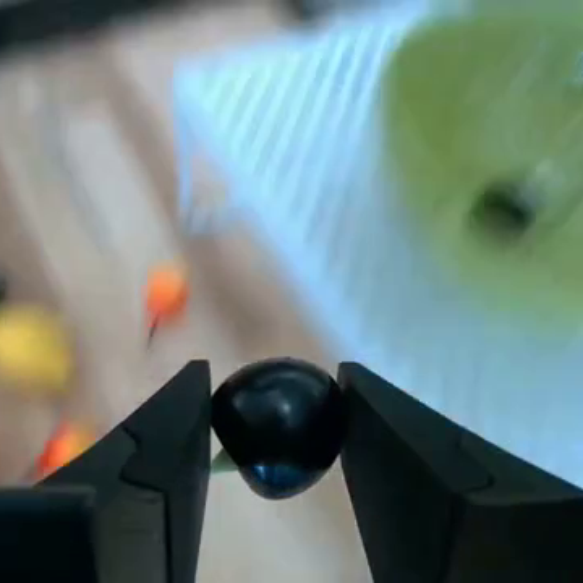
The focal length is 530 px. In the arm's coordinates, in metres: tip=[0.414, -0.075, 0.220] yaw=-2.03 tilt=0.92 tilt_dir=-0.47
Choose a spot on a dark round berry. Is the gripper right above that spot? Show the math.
Dark round berry: pixel (272, 425)
Spot straight below the gripper: (276, 382)
Gap right in the picture ≈ -0.002 m
Gap up in the picture ≈ -0.013 m
Picture right, in the arm's axes = (cos(yaw), sin(yaw)) = (cos(-2.03), sin(-2.03)) = (-0.443, -0.896)
Picture up, in the arm's axes = (-sin(yaw), cos(yaw)) = (0.896, -0.443)
Move = gap right · picture right + gap up · picture up = -0.002 · (-0.443, -0.896) + (-0.013) · (0.896, -0.443) = (-0.011, 0.008) m
Goal = tip + move = (0.414, -0.075) + (-0.011, 0.008) = (0.403, -0.067) m
Distance to move = √((-0.011)² + 0.008²) = 0.014 m
Lined up (within 0.02 m)? 0.014 < 0.02, so yes
